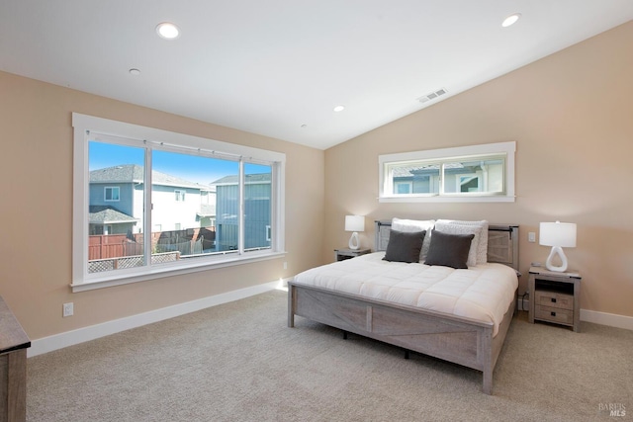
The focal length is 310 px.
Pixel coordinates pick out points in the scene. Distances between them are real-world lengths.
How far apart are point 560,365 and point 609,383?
0.32 metres

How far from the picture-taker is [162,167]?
3.78m

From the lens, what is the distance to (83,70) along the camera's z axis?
2711 mm

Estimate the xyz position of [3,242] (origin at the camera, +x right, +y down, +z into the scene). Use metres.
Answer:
(-2.59, 0.26, 2.60)

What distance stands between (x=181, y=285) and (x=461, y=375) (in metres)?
3.11

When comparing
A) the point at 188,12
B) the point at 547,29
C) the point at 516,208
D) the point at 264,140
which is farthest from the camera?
the point at 264,140

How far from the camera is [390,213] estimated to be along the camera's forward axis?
5.04m

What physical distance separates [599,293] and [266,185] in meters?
4.48

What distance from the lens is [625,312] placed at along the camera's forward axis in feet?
11.3

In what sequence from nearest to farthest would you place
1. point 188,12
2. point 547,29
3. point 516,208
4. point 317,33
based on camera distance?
point 188,12, point 317,33, point 547,29, point 516,208

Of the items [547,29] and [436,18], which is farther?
[547,29]

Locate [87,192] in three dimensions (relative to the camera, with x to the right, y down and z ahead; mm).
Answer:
(-2256, -185, 3086)

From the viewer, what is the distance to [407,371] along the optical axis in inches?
98.1

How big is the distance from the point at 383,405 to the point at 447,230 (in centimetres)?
246

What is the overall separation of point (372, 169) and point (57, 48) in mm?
4108

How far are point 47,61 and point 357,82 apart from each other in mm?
2896

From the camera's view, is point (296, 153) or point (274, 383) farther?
point (296, 153)

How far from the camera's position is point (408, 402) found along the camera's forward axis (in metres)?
2.09

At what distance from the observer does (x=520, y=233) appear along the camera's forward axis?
13.0ft

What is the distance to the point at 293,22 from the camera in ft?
8.32

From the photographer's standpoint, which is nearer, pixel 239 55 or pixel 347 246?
pixel 239 55

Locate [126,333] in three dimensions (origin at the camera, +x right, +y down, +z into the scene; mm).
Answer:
(-1942, 1251, 3195)

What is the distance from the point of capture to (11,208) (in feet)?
8.64
